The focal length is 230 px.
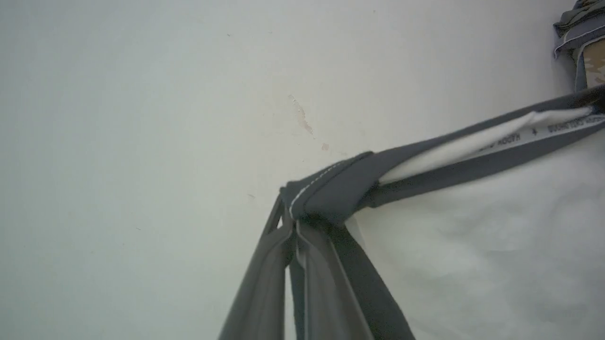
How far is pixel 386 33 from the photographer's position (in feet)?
1.881

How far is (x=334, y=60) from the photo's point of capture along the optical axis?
0.552m
